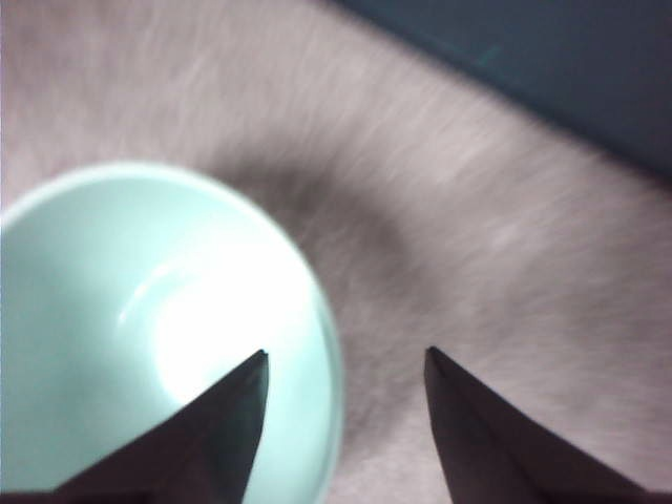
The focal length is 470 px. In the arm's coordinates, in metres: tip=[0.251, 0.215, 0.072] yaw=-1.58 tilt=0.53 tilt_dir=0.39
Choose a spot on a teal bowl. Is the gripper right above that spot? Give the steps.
Teal bowl: pixel (148, 277)
Going straight down, the gripper lands at: (375, 348)
Gap right in the picture: about -0.081 m
Gap up in the picture: about 0.024 m
Picture right, in the arm's axes = (cos(yaw), sin(yaw)) = (cos(-1.58), sin(-1.58)) = (-0.009, -1.000)
Picture up, in the arm's axes = (-sin(yaw), cos(yaw)) = (1.000, -0.009)
Move = gap right * picture right + gap up * picture up = -0.081 * (-0.009, -1.000) + 0.024 * (1.000, -0.009) = (0.025, 0.081) m
Goal = tip + move = (0.251, 0.215) + (0.025, 0.081) = (0.276, 0.296) m
Distance to move = sqrt(0.025^2 + 0.081^2) = 0.085 m
Lined up (within 0.02 m)? 0.085 >= 0.02, so no
